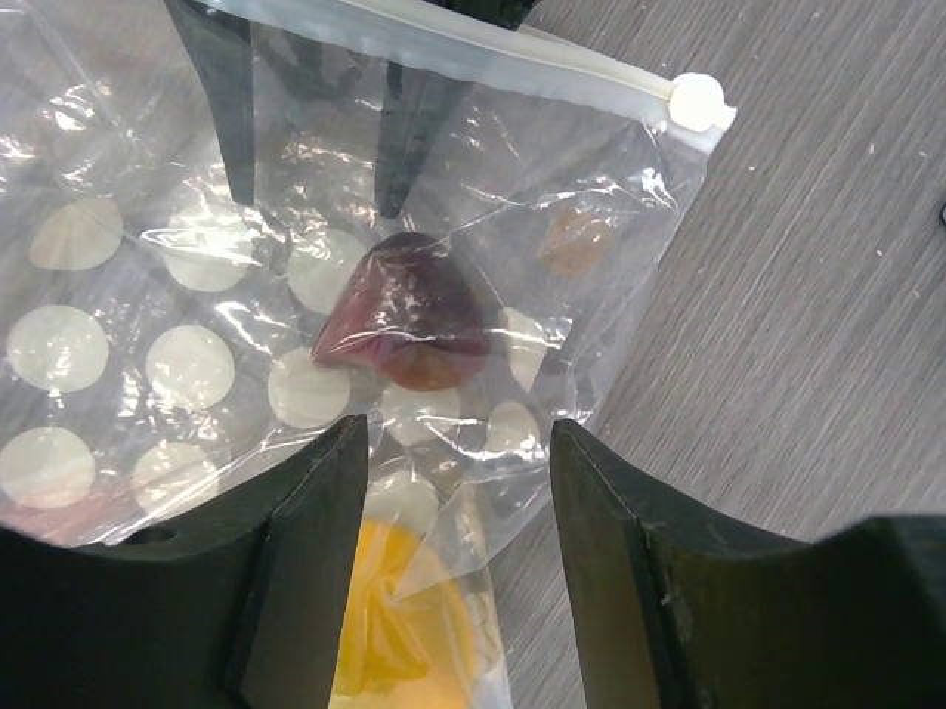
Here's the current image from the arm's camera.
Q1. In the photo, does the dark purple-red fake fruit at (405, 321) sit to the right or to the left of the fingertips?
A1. Left

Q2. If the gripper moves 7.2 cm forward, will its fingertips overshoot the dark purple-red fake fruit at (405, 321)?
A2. Yes

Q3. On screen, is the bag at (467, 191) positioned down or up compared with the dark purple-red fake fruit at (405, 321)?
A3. Up

